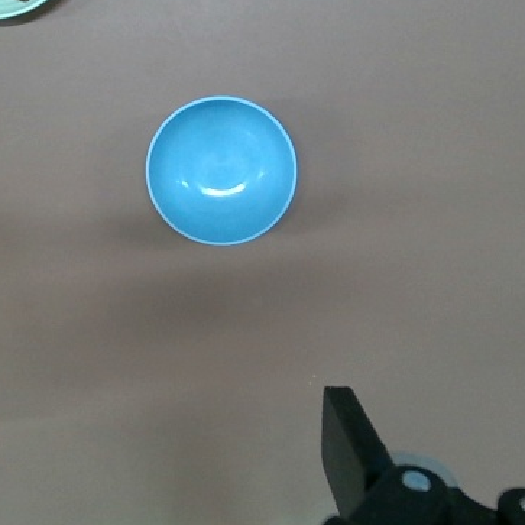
the blue bowl near (222, 159) span across (cm): 14
